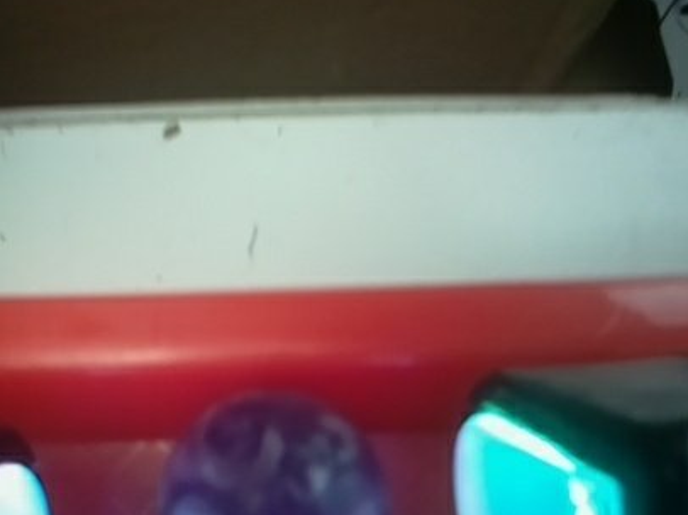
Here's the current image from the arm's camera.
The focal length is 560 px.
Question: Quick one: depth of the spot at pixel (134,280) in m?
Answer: Estimated at 0.090 m.

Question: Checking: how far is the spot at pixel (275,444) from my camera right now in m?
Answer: It's 0.058 m away.

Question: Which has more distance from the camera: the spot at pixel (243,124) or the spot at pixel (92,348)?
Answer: The spot at pixel (243,124) sits farther back.

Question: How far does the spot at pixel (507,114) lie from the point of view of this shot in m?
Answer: Roughly 0.111 m from the viewpoint.

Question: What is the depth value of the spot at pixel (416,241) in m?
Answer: Roughly 0.099 m.

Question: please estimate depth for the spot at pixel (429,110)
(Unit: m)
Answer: The camera is 0.109 m from the spot at pixel (429,110).

